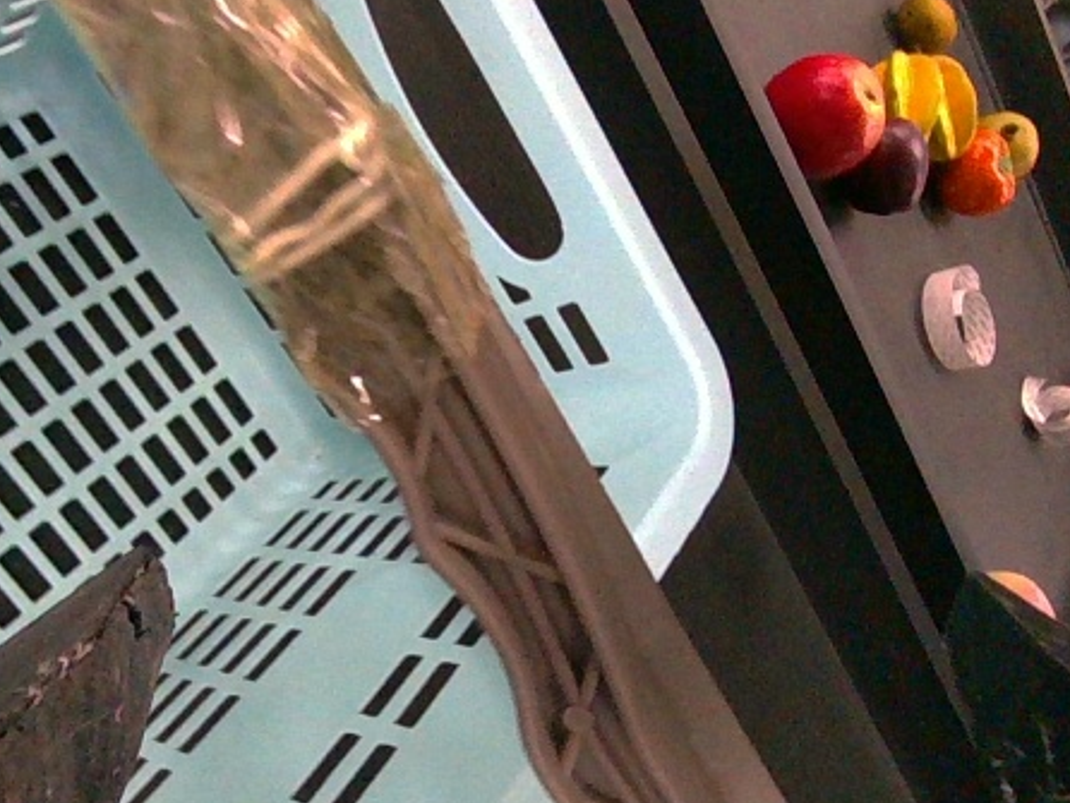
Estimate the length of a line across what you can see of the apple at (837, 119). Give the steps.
True size: about 9.6 cm
Edges: (808, 55), (858, 164)
Size in pixels = sqrt((858 - 808)^2 + (164 - 55)^2) = 120 px
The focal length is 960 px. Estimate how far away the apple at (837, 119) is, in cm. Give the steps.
Distance from the camera = focal length * true size / size in pixels = 960 * 9.6 / 120 = 76.8 cm
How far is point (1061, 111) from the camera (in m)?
1.144
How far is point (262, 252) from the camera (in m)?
0.074
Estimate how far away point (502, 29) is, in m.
0.280
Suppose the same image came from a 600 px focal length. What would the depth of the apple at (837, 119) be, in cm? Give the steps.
Distance from the camera = focal length * true size / size in pixels = 600 * 9.6 / 120 = 48.0 cm
